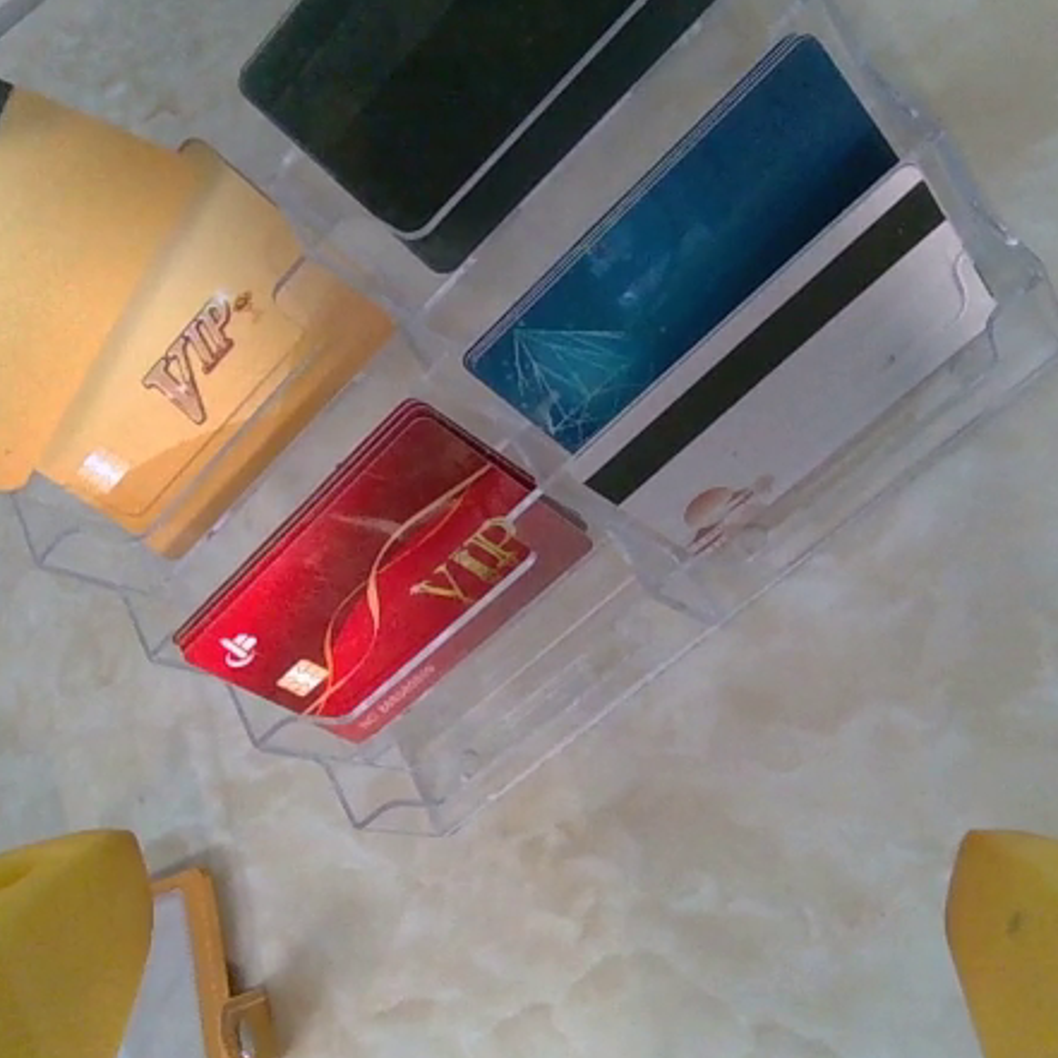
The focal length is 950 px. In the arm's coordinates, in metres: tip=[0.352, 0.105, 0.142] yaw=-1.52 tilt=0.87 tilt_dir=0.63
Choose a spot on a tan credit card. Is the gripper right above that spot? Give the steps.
Tan credit card: pixel (238, 339)
Spot straight below the gripper: (884, 814)
Error right in the picture ≈ -0.103 m
Error up in the picture ≈ 0.100 m
Picture right, in the arm's axes = (cos(yaw), sin(yaw)) = (cos(-1.52), sin(-1.52)) = (0.051, -0.999)
Picture up, in the arm's axes = (-sin(yaw), cos(yaw)) = (0.999, 0.051)
Move = error right × picture right + error up × picture up = -0.103 × (0.051, -0.999) + 0.100 × (0.999, 0.051) = (0.095, 0.108) m
Target = tip + move = (0.352, 0.105) + (0.095, 0.108) = (0.447, 0.213) m
Distance to move = √(0.095² + 0.108²) = 0.144 m
Lined up (within 0.02 m)? 0.144 ≥ 0.02, so no
